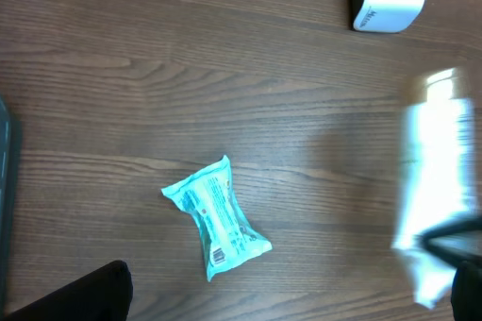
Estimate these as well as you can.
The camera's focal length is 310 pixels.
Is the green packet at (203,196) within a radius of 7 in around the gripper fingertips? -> nope
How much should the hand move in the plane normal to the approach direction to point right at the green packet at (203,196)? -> 3.8 in to the left; 4.3 in down
